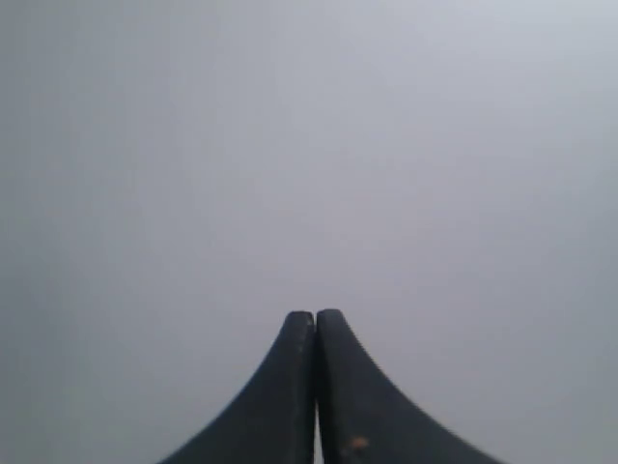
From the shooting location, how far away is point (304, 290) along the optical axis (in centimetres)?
47.6

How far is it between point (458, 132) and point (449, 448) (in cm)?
43.5

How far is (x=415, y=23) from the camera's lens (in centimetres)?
45.8

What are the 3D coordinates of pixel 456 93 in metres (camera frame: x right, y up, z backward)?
(0.143, 0.115, -0.462)

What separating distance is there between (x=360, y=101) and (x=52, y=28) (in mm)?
310

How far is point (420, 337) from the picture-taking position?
474mm

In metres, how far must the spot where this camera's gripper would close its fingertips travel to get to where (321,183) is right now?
0.357

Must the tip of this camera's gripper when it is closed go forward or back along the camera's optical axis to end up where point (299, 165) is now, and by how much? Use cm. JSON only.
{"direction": "forward", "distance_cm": 35.1}

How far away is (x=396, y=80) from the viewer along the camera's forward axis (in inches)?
18.22

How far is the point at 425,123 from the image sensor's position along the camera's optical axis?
1.526 ft

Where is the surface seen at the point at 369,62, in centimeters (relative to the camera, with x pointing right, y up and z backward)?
(6.0, 14.6, -46.2)

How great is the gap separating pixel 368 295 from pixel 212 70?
0.270 metres

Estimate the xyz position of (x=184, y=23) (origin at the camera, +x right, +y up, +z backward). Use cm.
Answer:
(-11.9, 18.4, -46.6)

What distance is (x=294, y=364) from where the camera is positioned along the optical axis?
0.292ft

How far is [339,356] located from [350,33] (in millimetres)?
422

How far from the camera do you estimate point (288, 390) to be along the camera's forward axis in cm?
8.1

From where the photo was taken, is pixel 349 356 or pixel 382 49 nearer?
pixel 349 356

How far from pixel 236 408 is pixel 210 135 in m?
0.420

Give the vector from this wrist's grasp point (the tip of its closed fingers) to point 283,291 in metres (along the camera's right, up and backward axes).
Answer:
(-0.026, -0.045, -0.356)

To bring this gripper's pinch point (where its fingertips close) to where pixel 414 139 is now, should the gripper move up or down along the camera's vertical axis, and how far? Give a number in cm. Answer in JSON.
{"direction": "up", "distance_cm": 10.5}

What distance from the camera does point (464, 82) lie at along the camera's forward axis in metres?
0.461

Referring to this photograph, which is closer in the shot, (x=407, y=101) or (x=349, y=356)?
(x=349, y=356)

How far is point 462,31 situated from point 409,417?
454 mm

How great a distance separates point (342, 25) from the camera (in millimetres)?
461

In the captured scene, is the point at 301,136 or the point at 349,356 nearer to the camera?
the point at 349,356
